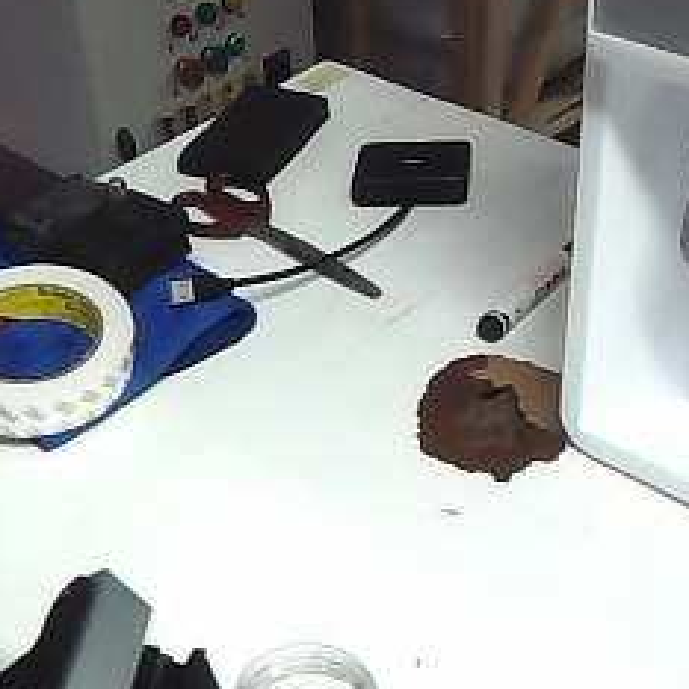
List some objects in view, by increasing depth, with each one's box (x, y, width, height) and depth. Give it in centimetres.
black marker: [476, 242, 95, 101], 75.4 cm
scissors: [172, 174, 209, 125], 88.7 cm

